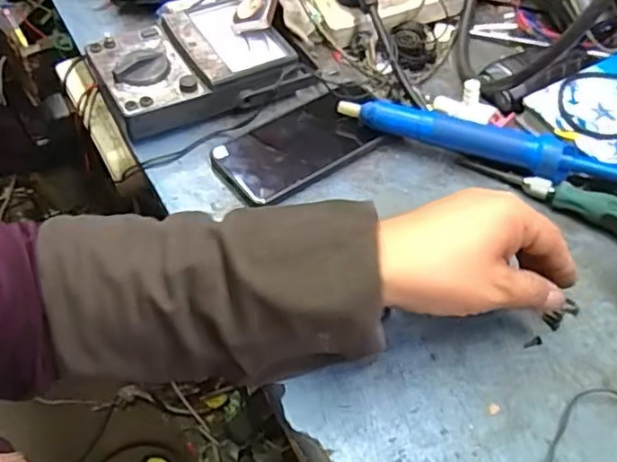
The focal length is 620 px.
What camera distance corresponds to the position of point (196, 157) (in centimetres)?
53.7

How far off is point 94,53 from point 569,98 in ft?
1.406

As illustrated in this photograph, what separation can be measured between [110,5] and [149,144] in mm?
224

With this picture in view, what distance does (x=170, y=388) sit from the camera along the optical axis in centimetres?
123.3

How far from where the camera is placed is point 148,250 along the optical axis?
1.189 feet

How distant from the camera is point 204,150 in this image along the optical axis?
0.539 m

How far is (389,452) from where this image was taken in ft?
1.256

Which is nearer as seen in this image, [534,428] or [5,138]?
[534,428]

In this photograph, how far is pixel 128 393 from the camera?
4.025ft

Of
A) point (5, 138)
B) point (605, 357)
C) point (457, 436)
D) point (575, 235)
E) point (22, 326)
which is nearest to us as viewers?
point (22, 326)

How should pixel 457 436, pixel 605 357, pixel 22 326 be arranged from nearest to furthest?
pixel 22 326, pixel 457 436, pixel 605 357

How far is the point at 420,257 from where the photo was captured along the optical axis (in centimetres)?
36.0

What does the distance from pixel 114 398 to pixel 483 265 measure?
1.041m

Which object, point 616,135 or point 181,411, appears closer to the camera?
point 616,135

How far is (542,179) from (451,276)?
7.70 inches

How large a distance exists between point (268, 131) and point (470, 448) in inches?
11.99

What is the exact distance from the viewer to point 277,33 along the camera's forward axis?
22.65 inches

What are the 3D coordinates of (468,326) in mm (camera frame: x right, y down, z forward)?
(113, 68, 444)

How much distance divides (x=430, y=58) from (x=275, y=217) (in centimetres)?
31.8

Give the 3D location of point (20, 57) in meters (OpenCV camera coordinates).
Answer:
(-0.360, -0.216, 0.763)

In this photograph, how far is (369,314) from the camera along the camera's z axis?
0.343 m

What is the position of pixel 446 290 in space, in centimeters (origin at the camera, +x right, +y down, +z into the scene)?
(8.0, 3.4, 36.2)

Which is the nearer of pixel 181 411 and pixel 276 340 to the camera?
pixel 276 340
